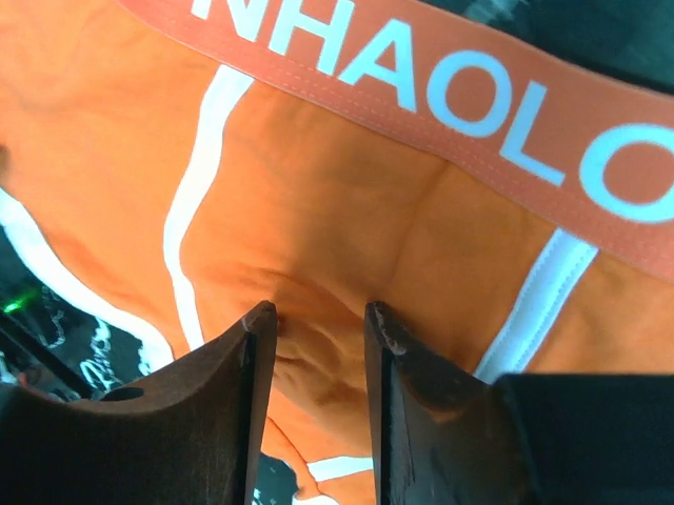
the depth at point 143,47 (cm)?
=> 13.6 cm
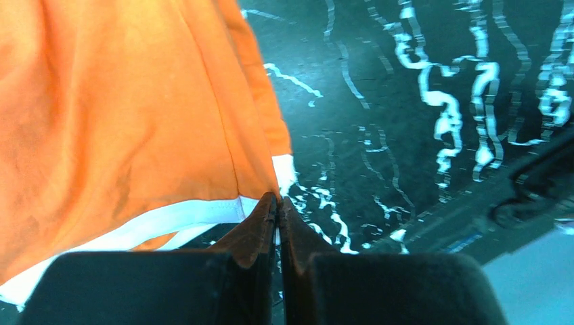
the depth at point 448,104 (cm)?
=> 23.5 cm
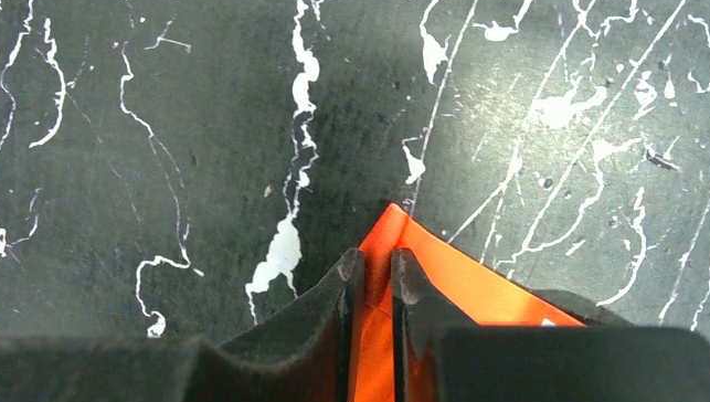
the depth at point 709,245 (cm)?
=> 14.0 cm
